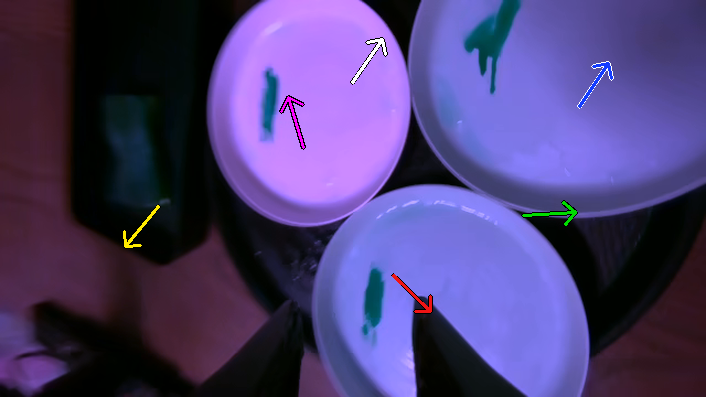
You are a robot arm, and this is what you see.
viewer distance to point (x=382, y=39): 24.4 centimetres
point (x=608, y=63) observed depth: 19.1 centimetres
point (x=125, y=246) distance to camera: 39.9 centimetres
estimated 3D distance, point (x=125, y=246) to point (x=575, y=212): 43.1 centimetres
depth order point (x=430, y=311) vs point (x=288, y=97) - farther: Point (x=288, y=97)
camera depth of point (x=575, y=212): 19.8 centimetres
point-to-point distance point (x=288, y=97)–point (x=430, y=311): 24.8 centimetres
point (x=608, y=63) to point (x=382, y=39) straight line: 13.4 centimetres
